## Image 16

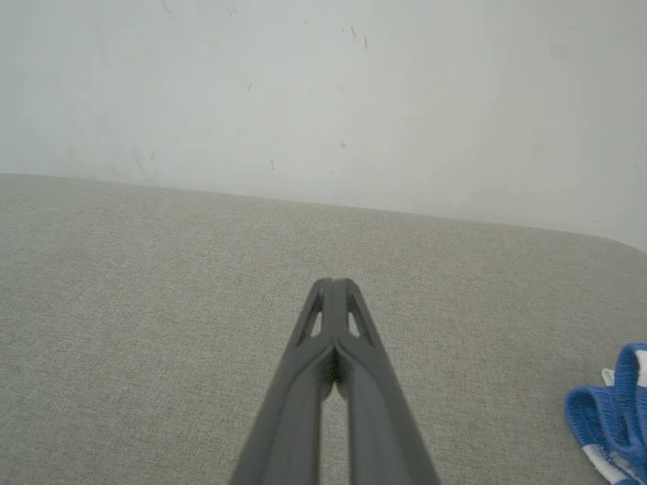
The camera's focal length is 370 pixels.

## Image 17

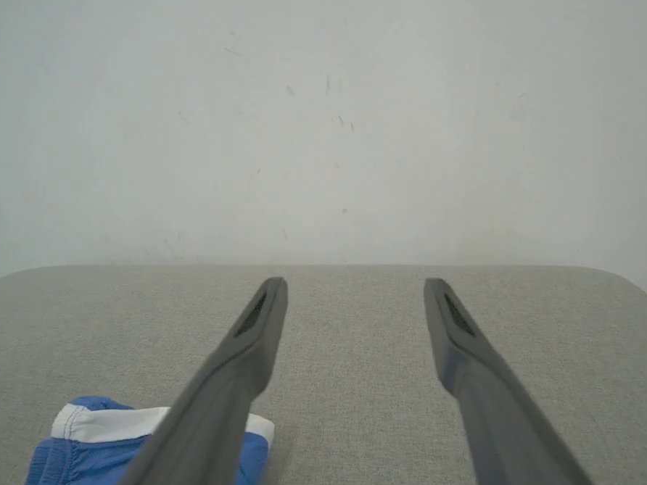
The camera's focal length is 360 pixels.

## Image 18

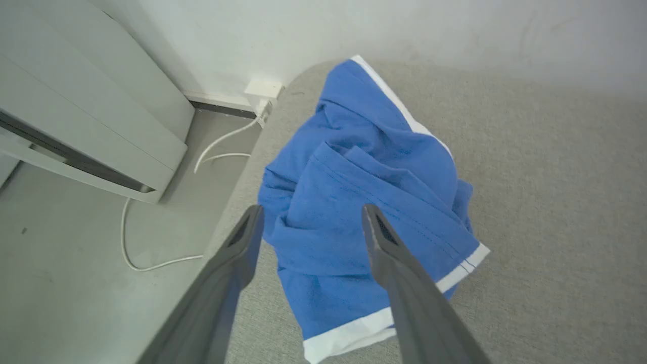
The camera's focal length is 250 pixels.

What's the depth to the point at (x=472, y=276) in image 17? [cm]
49.0

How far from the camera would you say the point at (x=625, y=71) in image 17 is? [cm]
46.7

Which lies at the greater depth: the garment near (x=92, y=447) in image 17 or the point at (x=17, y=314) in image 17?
point at (x=17, y=314) in image 17

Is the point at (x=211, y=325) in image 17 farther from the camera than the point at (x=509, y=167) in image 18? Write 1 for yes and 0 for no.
1

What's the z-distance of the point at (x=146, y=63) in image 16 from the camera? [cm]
59.2

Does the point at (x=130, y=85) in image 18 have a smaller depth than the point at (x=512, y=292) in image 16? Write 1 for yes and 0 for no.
0

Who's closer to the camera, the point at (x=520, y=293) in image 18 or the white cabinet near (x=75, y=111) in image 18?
point at (x=520, y=293) in image 18

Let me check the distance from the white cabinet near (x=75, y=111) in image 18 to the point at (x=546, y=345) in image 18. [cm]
71.8

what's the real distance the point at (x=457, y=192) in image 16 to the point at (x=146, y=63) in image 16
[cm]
54.6

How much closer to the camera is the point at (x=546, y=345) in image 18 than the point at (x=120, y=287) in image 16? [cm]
16.2

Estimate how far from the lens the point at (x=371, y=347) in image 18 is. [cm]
19.1

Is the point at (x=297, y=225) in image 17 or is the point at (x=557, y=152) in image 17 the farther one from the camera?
point at (x=297, y=225) in image 17

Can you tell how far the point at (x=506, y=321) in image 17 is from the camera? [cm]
39.2

